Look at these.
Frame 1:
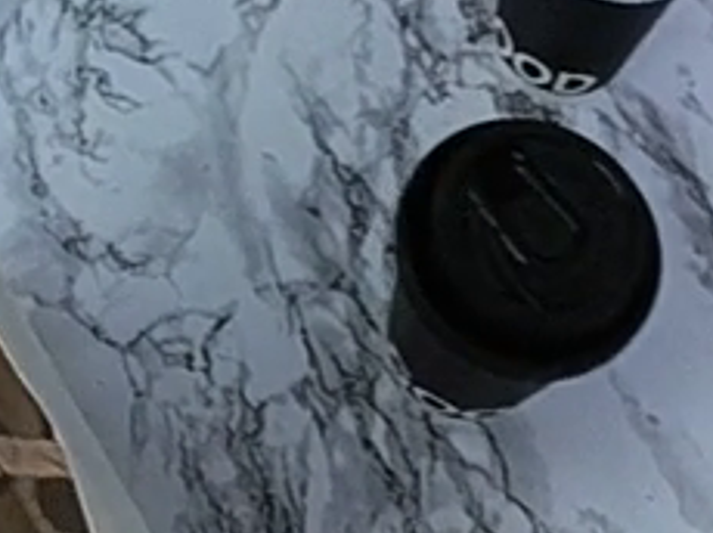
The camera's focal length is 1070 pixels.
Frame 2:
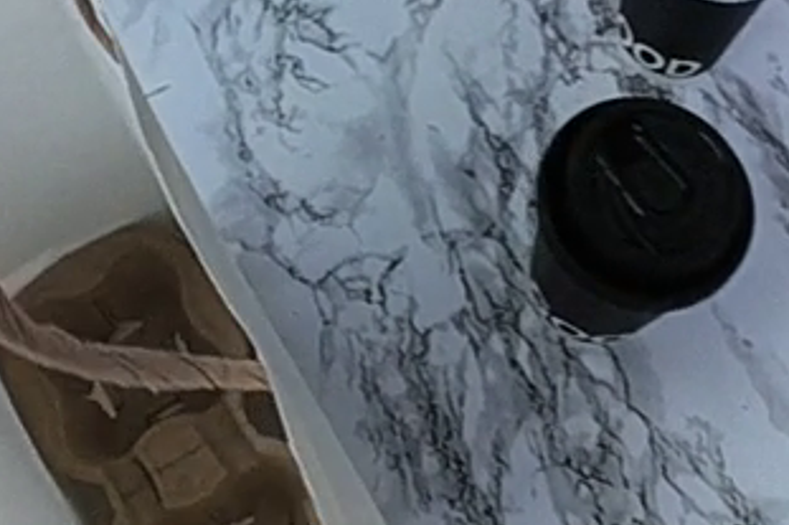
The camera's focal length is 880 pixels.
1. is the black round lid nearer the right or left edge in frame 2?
right
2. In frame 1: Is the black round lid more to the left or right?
right
